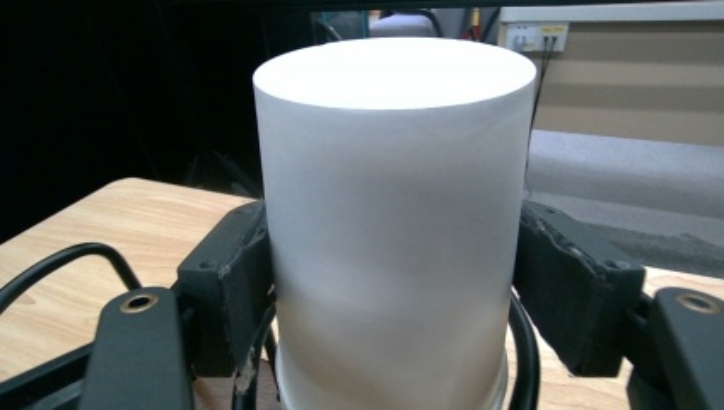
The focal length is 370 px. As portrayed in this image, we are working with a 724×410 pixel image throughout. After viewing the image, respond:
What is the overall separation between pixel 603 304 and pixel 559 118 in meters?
1.37

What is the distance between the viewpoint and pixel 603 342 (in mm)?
70

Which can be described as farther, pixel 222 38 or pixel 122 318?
pixel 222 38

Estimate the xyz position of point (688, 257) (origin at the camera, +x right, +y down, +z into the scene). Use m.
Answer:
(1.075, 0.168, 1.202)

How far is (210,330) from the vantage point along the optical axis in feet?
0.23

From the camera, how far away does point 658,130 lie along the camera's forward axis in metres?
1.15

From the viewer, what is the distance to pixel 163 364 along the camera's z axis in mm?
52

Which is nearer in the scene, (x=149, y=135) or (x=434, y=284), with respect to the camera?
(x=434, y=284)

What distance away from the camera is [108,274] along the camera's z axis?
342mm

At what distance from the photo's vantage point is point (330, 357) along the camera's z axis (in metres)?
0.07

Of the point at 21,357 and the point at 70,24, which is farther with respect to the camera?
the point at 70,24

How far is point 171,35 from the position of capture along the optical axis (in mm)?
1165

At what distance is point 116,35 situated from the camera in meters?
1.10

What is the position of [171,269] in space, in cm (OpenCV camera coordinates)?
(-17.5, 5.9, 34.2)

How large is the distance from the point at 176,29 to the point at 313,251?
1.38 meters

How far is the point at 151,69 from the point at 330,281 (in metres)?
1.42

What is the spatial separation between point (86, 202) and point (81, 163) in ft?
2.61

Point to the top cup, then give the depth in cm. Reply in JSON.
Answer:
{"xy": [393, 197], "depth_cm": 5.7}
